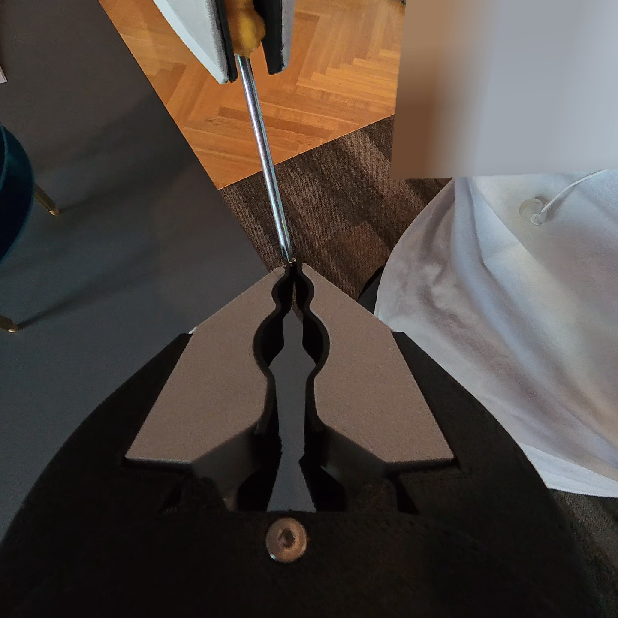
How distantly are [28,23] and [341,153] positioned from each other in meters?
1.649

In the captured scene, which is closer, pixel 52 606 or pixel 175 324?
pixel 52 606

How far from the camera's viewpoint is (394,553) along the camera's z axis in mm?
50

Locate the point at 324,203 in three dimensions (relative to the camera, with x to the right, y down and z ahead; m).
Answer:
(0.072, -0.504, 1.627)

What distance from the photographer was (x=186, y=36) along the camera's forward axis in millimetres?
97

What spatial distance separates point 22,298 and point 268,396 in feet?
0.569

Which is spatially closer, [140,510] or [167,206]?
[140,510]

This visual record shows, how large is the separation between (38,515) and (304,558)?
0.044 metres

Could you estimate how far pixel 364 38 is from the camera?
2074 millimetres

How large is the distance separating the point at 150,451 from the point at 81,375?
128 millimetres

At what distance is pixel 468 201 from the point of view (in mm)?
269

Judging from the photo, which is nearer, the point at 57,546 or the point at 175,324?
the point at 57,546

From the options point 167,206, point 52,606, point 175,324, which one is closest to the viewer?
point 52,606

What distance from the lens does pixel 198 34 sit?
96mm

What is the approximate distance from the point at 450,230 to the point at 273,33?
22.9 cm

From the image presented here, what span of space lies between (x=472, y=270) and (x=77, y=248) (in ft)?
0.844

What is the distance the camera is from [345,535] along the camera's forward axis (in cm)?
5.2

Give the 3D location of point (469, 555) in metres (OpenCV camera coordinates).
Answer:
(0.022, 0.034, 0.050)

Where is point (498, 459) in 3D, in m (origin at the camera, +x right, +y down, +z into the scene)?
(0.035, 0.028, 0.067)

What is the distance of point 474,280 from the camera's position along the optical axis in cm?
25.4

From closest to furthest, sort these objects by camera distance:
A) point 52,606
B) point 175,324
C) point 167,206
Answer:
point 52,606
point 175,324
point 167,206

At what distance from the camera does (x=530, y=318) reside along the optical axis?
0.221 m

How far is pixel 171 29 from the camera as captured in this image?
1939mm
